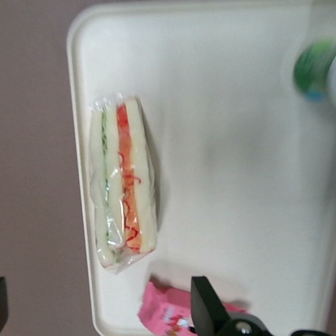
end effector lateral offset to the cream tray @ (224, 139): right: 109 mm
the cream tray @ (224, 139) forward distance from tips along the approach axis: 157 mm
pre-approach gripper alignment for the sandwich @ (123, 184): right: 11 mm, then up: 25 mm
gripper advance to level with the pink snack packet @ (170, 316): 173 mm
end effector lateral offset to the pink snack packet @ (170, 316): right: 62 mm
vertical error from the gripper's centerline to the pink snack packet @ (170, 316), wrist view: down: 129 mm
